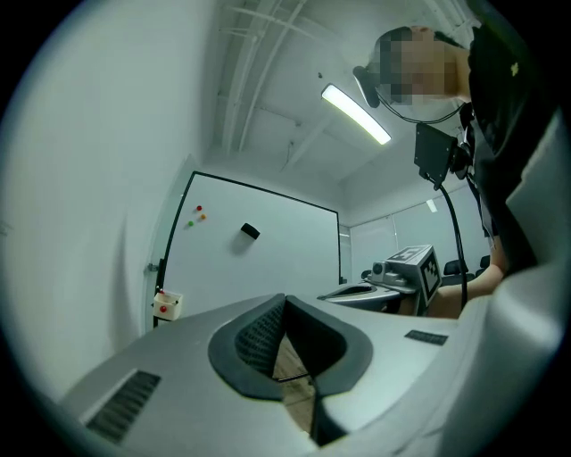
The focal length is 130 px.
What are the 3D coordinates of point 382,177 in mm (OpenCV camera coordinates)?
(2221, -1164, 2597)

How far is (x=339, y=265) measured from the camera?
1.015 meters

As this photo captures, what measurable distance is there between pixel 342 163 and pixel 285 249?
293.6 centimetres

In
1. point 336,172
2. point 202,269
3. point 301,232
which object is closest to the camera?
point 202,269

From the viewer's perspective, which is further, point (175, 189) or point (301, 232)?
point (175, 189)

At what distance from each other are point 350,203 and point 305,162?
5.268 feet

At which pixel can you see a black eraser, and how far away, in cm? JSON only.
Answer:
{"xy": [251, 233], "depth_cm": 76.2}

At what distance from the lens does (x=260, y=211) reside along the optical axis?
85.3cm

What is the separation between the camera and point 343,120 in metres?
1.854

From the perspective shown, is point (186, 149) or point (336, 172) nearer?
point (186, 149)

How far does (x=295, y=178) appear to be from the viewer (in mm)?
2990

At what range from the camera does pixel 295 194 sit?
9.427 ft

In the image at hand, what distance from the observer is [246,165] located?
8.350ft

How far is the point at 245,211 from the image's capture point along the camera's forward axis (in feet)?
2.662

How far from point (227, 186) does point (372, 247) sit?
310.5 cm

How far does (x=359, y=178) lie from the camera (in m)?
3.170

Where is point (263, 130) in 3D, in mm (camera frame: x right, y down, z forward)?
(-410, -1837, 2211)

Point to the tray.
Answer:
(166, 306)

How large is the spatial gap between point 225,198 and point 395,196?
10.227 ft
